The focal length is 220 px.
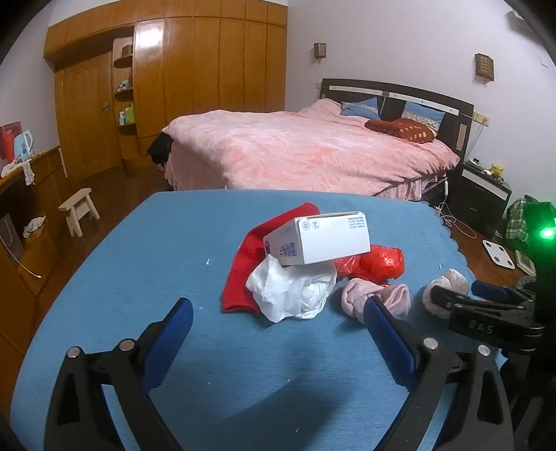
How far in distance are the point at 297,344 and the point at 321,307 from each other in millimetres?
39

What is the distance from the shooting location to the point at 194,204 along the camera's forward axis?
36.3 cm

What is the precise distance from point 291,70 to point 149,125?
225.8 cm

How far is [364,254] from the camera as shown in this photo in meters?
0.211

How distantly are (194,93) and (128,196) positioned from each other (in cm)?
165.8

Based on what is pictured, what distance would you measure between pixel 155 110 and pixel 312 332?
296.8 cm

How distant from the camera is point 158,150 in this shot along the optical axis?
137.3 centimetres

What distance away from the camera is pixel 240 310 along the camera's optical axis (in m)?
0.189

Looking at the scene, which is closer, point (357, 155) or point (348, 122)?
point (357, 155)

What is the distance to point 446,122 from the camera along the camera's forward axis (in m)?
1.355

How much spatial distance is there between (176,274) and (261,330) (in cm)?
11.9

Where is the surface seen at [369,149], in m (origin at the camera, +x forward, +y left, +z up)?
(0.736, -0.341, 0.290)

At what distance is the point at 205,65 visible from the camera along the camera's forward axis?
220.0 cm

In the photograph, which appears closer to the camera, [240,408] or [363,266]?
[240,408]

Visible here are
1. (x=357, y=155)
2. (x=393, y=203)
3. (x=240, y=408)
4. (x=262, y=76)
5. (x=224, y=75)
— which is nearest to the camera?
(x=240, y=408)

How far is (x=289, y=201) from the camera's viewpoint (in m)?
0.376

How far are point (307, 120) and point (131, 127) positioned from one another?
2.312 metres

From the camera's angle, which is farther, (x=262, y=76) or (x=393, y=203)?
(x=262, y=76)

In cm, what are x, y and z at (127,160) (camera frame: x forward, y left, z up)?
(234.2, 202.9, 91.6)

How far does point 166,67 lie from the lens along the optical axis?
6.288 ft

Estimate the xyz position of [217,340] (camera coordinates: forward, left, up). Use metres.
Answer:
(0.160, 0.051, -0.097)

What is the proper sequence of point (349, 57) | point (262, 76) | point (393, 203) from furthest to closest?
1. point (262, 76)
2. point (349, 57)
3. point (393, 203)

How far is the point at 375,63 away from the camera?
1.767m
